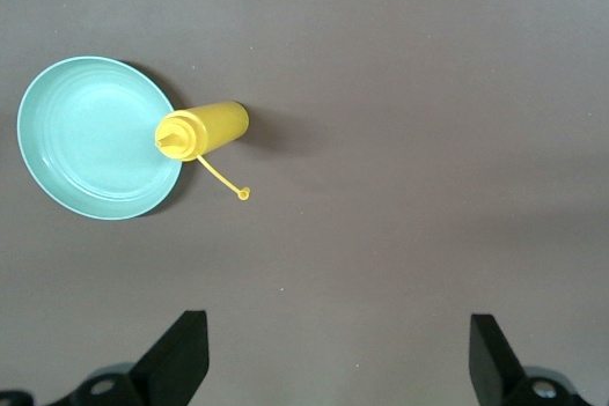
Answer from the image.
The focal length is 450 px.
side-to-side offset of the yellow squeeze bottle from fingertips
Answer in cm.
Answer:
left by 14.7 centimetres
Camera-to-yellow squeeze bottle range? Answer in cm.
Answer:
39.8 centimetres
